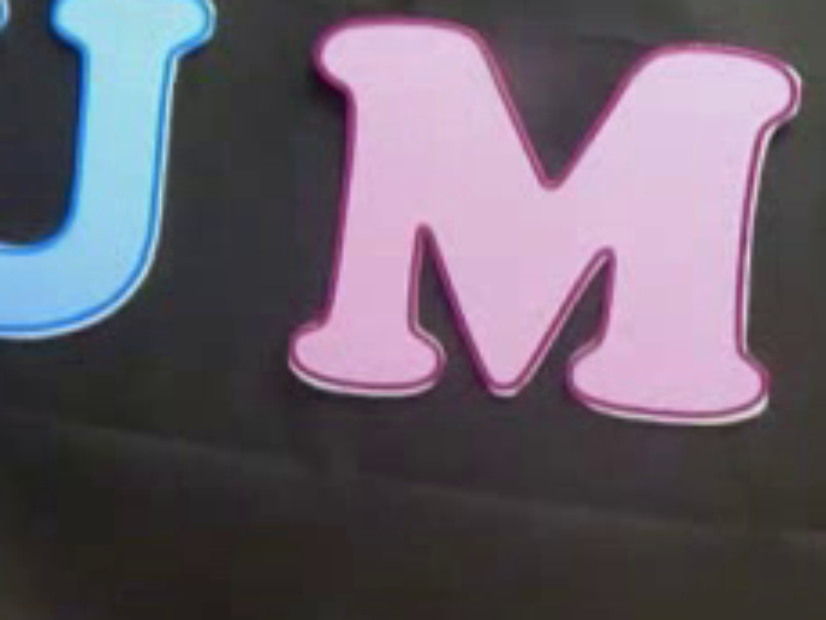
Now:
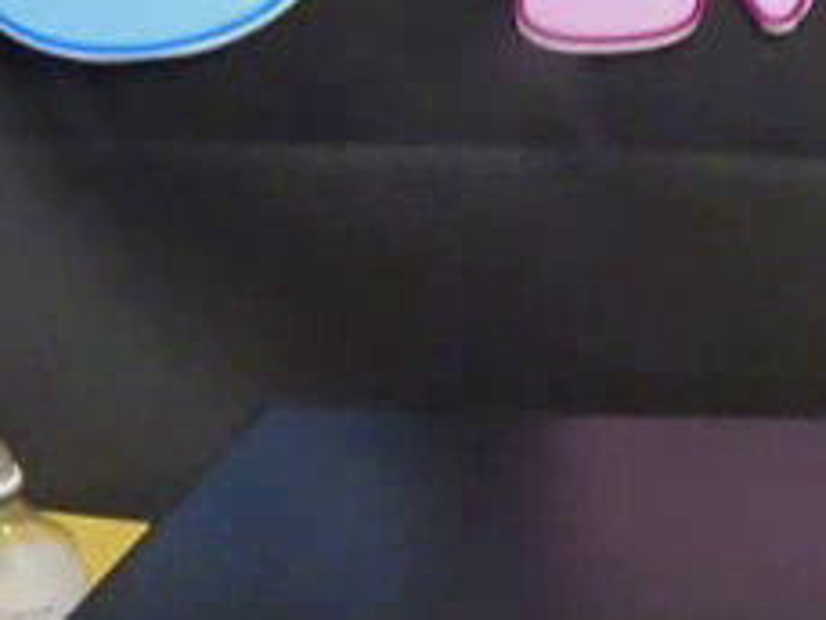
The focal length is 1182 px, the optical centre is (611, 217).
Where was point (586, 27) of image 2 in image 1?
[343, 372]
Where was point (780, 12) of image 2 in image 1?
[505, 380]
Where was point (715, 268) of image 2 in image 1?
[421, 578]
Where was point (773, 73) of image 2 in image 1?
[496, 427]
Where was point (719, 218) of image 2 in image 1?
[428, 537]
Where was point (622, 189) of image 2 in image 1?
[350, 503]
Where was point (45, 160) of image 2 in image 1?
out of view
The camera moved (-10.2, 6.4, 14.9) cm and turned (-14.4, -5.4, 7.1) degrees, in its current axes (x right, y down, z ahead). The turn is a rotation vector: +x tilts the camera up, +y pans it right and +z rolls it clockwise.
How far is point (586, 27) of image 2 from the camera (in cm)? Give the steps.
Same point in image 1: (343, 372)
Lens distortion: too large to triangulate
Estimated depth ≈ 73.0 cm
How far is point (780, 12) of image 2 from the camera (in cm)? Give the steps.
Same point in image 1: (505, 380)
Lens distortion: too large to triangulate
Estimated depth ≈ 72.5 cm
